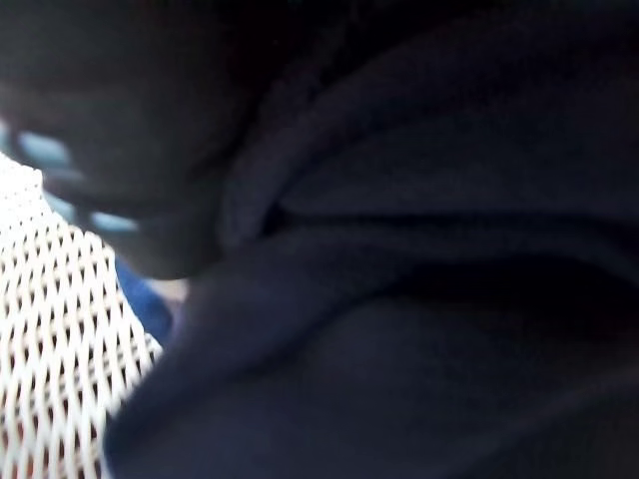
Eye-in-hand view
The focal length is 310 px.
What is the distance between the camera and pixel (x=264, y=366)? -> About 2.4 in
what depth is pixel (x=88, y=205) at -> About 2.4 in
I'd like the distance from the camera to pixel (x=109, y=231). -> About 2.6 in
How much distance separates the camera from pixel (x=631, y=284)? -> About 1.9 in
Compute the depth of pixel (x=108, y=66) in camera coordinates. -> About 1.9 in
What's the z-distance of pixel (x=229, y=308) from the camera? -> About 2.4 in
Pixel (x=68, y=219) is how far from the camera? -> About 2.5 in
